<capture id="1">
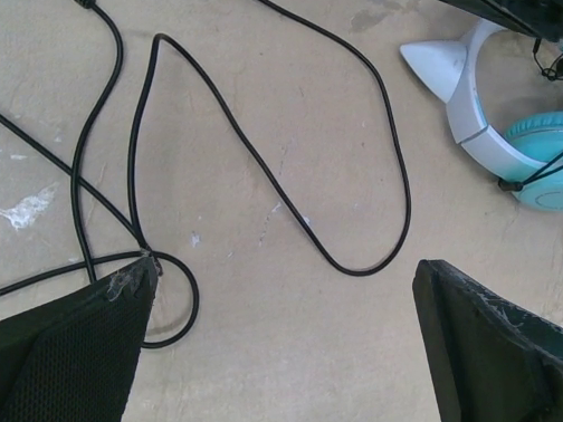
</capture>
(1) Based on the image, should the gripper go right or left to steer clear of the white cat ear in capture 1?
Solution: Left
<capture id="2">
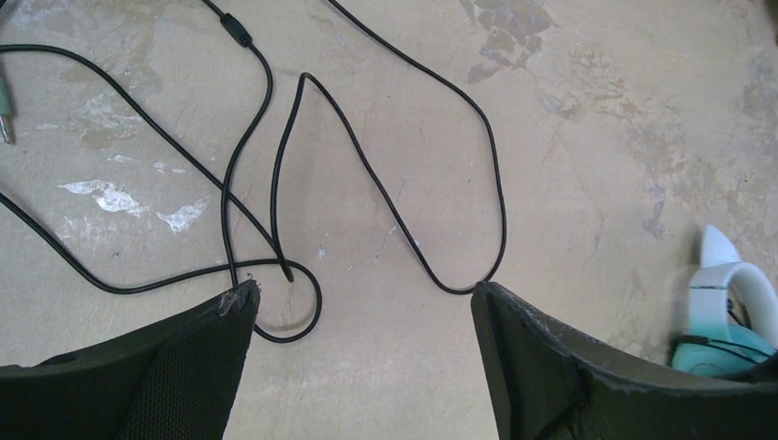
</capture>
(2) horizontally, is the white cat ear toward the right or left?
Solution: Right
